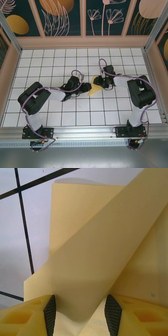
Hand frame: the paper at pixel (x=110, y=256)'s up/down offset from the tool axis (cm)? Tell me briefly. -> The paper at pixel (x=110, y=256) is 3.3 cm up.
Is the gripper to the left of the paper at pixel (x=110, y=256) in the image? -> Yes
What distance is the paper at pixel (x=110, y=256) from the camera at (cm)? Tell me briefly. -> Looks like 7.7 cm.
